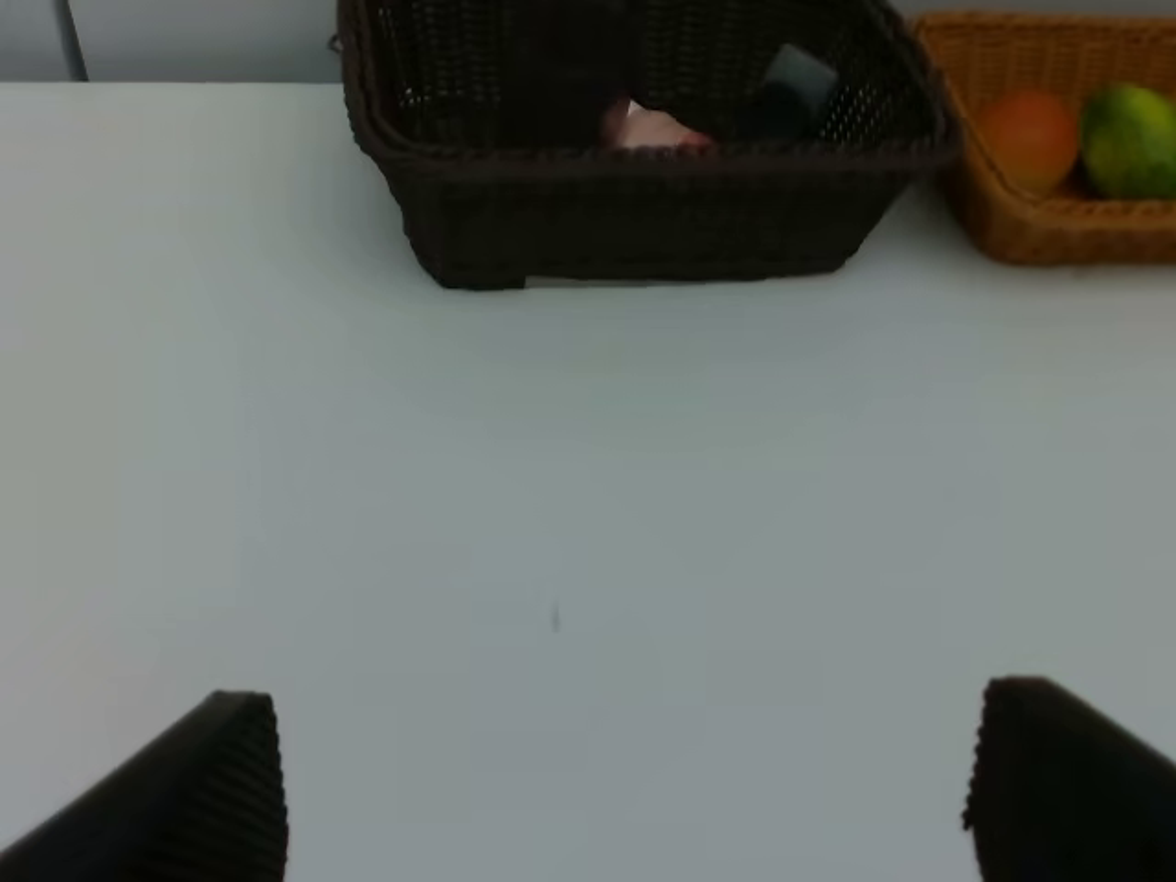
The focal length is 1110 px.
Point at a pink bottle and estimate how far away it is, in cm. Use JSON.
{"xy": [647, 129], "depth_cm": 62.0}
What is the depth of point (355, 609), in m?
0.464
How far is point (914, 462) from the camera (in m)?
0.561
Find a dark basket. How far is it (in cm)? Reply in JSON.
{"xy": [644, 210], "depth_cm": 53.2}
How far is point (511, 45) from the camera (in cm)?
64.4
